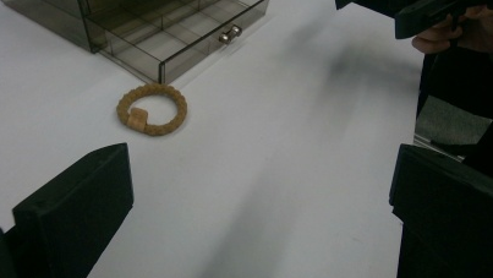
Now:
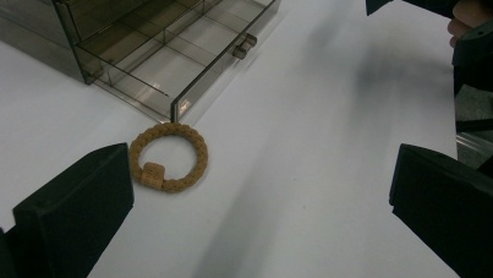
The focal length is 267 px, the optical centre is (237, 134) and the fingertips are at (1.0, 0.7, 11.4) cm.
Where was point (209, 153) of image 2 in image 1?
[189, 110]
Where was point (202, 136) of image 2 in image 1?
[184, 96]
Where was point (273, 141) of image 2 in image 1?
[247, 109]
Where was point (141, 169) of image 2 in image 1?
[128, 114]
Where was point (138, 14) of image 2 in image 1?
[143, 6]
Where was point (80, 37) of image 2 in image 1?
[90, 10]
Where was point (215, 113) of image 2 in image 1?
[199, 83]
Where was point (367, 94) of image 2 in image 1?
[338, 83]
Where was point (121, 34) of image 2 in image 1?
[127, 19]
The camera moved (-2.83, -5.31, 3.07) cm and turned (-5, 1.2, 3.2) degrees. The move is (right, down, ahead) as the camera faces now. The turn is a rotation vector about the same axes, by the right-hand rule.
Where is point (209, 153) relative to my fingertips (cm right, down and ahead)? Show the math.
Match in image 1: (189, 110)
Lens distortion: small
Without the rotation = (189, 110) rotated by (5, -1.2, -3.2) degrees = (181, 89)
Shift in y = 89 − 153 = -64 px
Pixels from centre = 89 − 134 = -45 px
Depth = (focal length × move down − pixels from centre × move ahead) ÷ shift = (267 × (-5.31) − (-45) × 3.07) ÷ (-64) = (-1417.77 − (-138.15)) ÷ (-64) = -1279.62 ÷ (-64) = 20.0 cm
Right of the camera = (x − centre x) × depth ÷ focal length = (209 − 237) × 20.0 ÷ 267 = -2.1 cm
Down from the camera = (y − centre y) × depth ÷ focal length = (153 − 134) × 20.0 ÷ 267 = 1.4 cm
From the fingertips = (right, down, depth) − fingertips = (-2.1, 1.4, 20.0) − (1.0, 0.7, 11.4) = (-3.1, 0.7, 8.6) cm
Would the fingertips close on that exact spot? no
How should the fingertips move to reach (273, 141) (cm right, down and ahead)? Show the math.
Match in image 1: (247, 109)
Lens distortion: small
Without the rotation = (247, 109) rotated by (5, -1.2, -3.2) degrees = (239, 85)
Shift in y = 85 − 141 = -56 px
Pixels from centre = 85 − 134 = -49 px
Depth = (focal length × move down − pixels from centre × move ahead) ÷ shift = (267 × (-5.31) − (-49) × 3.07) ÷ (-56) = (-1417.77 − (-150.43)) ÷ (-56) = -1267.34 ÷ (-56) = 22.6 cm
Right of the camera = (x − centre x) × depth ÷ focal length = (273 − 237) × 22.6 ÷ 267 = 3.0 cm
Down from the camera = (y − centre y) × depth ÷ focal length = (141 − 134) × 22.6 ÷ 267 = 0.6 cm
From the fingertips = (right, down, depth) − fingertips = (3.0, 0.6, 22.6) − (1.0, 0.7, 11.4) = (2.0, -0.1, 11.2) cm
Would the fingertips close on that exact spot? no
